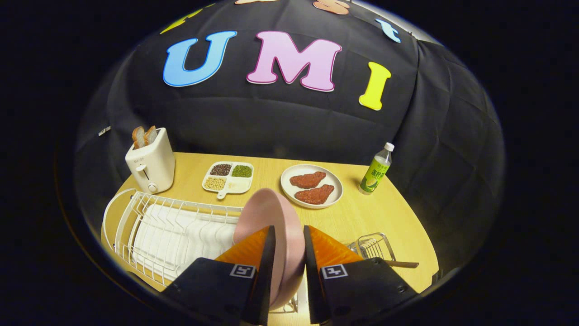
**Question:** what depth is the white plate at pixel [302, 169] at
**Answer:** Looks like 50.3 cm.

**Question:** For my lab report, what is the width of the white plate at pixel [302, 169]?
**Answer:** 18.8 cm, roughly.

